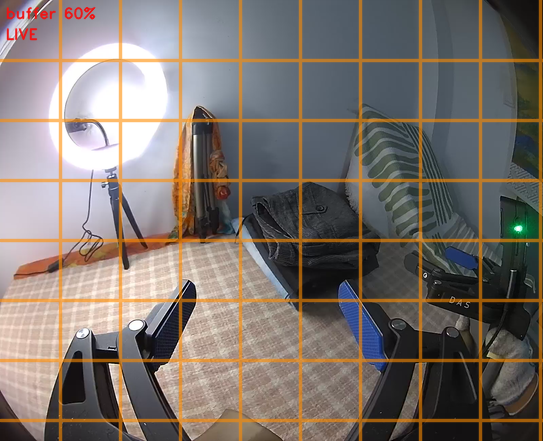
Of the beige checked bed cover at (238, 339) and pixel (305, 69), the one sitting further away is pixel (305, 69).
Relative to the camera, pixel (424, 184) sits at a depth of 661 mm.
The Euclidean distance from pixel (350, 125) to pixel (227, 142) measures 453 mm.
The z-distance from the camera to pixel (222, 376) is 231 mm.
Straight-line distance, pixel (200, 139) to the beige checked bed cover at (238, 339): 387 mm.
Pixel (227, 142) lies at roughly 495 mm from the camera.
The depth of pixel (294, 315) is 337 mm.
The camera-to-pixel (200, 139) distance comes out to 397 mm.
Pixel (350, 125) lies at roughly 645 mm from the camera.
